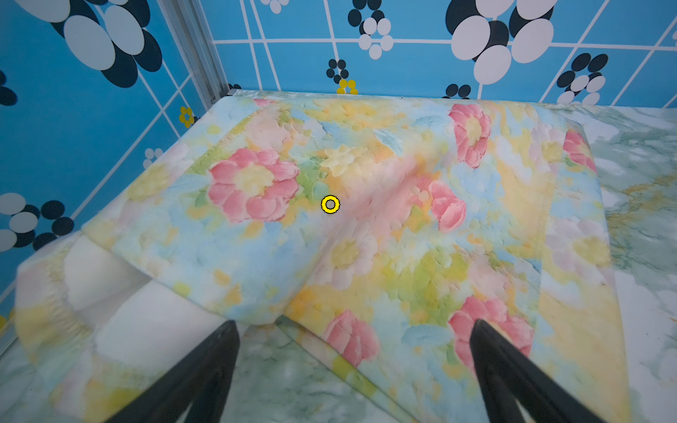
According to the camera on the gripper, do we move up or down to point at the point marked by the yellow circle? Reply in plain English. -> The gripper, to aim squarely at the point marked by the yellow circle, must move in the image up.
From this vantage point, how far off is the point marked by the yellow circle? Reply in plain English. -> The point marked by the yellow circle is at a depth of 14.4 cm.
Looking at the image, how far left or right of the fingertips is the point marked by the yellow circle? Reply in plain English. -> Compared with the fingertips, the point marked by the yellow circle sits off to the side by 1.2 cm to the left.
